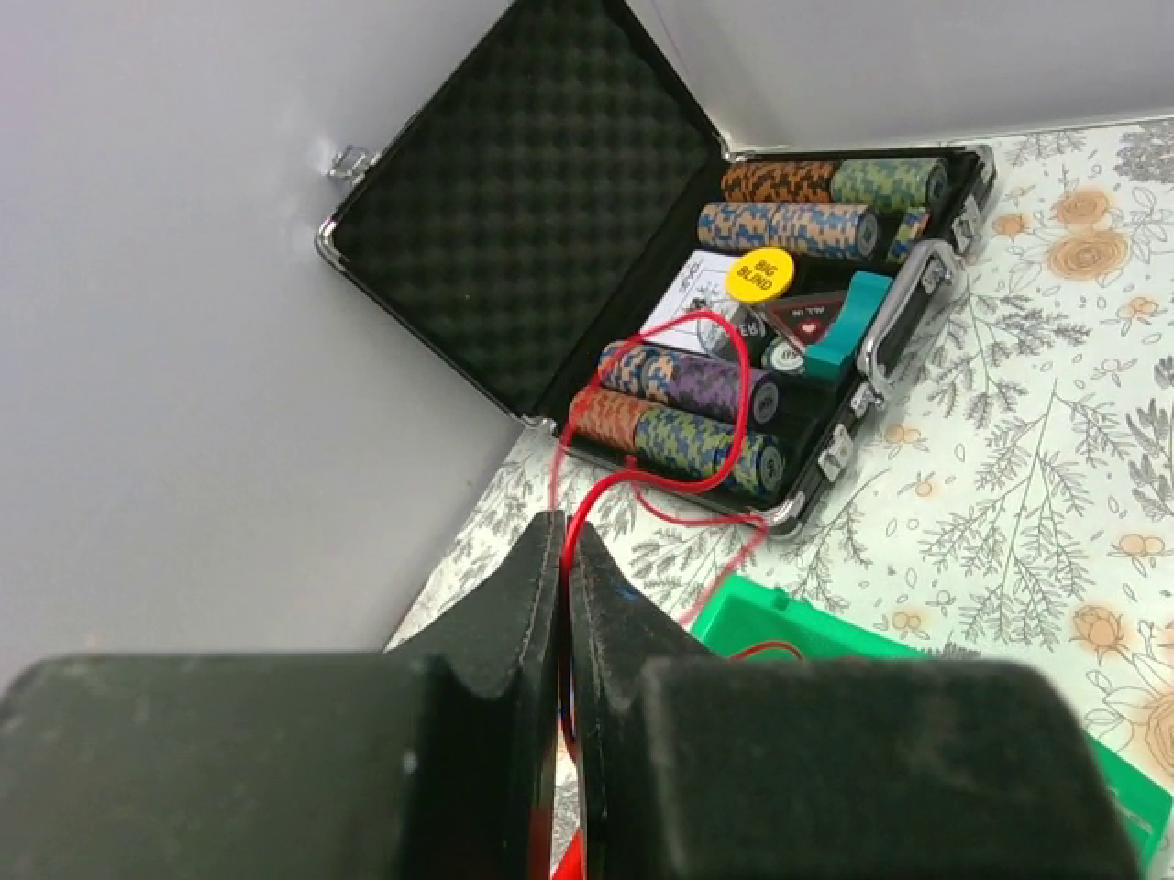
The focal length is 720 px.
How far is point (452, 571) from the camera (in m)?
0.572
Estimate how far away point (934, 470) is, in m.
0.405
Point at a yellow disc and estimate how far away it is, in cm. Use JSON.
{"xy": [760, 275], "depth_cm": 52.1}
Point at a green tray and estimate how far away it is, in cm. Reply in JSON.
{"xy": [747, 613], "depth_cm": 34.0}
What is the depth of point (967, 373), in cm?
42.6
